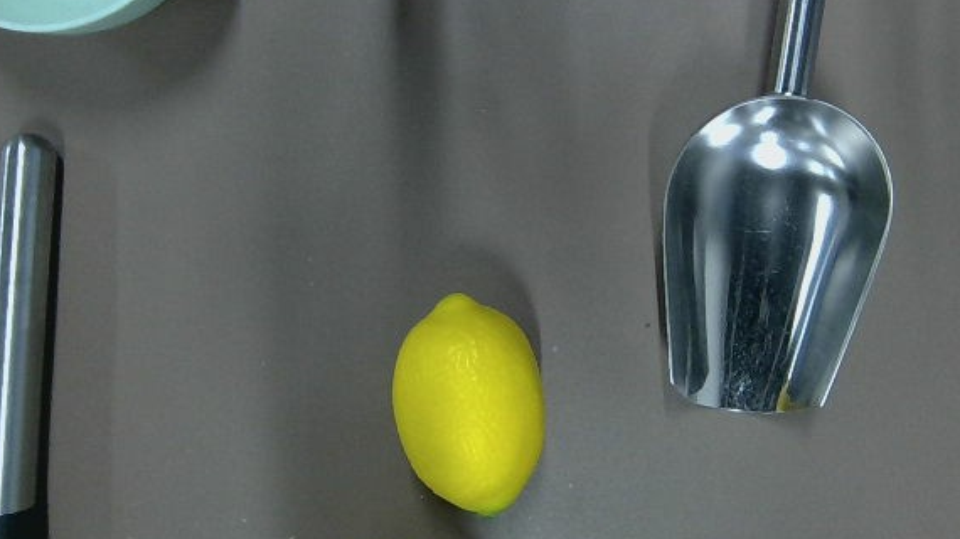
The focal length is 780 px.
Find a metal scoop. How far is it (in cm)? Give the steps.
Position in the image: (778, 197)
Edge pixels: (711, 121), (889, 184)
Size in pixels = √((889 - 711)² + (184 - 121)²) = 189 px
Physical size ≈ 8.0 cm
Distance from the camera = focal length × physical size / size in pixels = 780 × 8.0 / 189 = 33.0 cm
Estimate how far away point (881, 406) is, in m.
0.366
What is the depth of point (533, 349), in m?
0.372
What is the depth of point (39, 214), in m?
0.366
